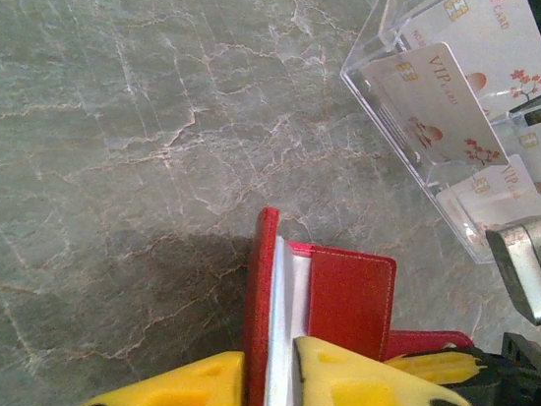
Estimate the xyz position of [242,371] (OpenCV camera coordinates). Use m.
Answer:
(-0.006, 0.037, 0.084)

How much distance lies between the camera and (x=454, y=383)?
0.155 meters

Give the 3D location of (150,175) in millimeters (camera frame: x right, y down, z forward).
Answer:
(-43, -10, 138)

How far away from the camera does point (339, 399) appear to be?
2.73 inches

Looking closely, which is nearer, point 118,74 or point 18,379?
point 18,379

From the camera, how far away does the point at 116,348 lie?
0.125 meters

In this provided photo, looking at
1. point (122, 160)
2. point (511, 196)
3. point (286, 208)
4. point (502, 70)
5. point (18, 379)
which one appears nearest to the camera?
point (18, 379)

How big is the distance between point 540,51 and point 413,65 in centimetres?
7.6

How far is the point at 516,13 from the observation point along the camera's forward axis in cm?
20.0

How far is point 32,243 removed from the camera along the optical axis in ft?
0.369

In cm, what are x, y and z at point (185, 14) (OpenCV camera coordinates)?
(-3.4, -7.5, 15.4)

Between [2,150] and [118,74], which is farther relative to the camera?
[118,74]

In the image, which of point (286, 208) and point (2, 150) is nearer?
point (2, 150)

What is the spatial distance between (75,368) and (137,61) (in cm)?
10.5

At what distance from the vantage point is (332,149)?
20.5 cm

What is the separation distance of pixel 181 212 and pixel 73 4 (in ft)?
0.255

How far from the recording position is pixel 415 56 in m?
0.191

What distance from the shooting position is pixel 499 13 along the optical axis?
7.91 inches

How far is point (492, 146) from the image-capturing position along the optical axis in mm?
212

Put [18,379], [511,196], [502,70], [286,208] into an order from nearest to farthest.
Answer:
1. [18,379]
2. [286,208]
3. [502,70]
4. [511,196]

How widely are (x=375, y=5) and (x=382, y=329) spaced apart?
0.193m

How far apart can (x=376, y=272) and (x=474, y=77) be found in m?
0.132

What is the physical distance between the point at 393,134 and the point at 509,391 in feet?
0.484
